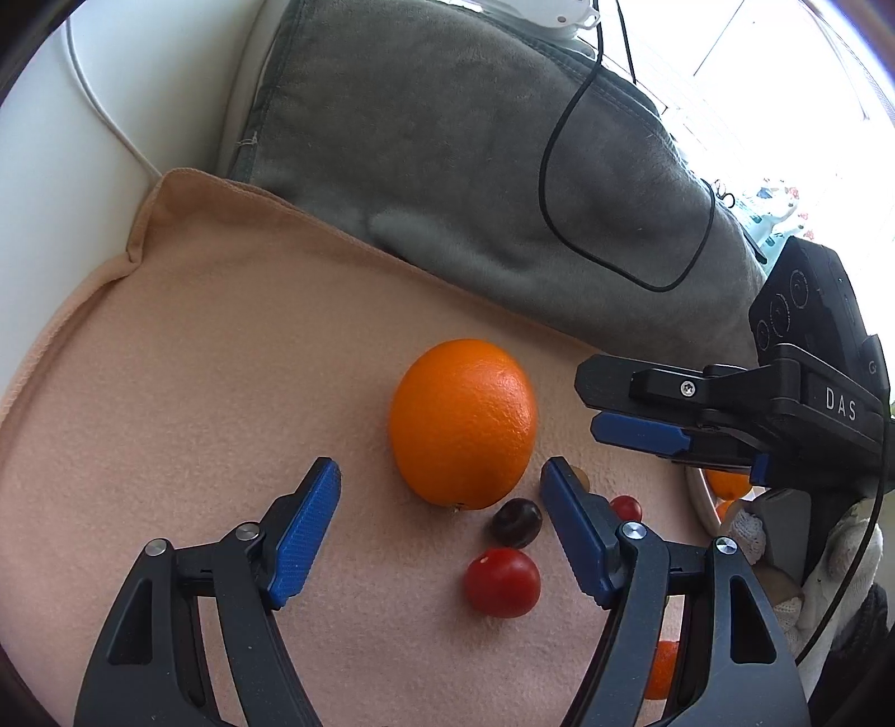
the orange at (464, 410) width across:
0.061 metres
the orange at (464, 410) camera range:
0.123 metres
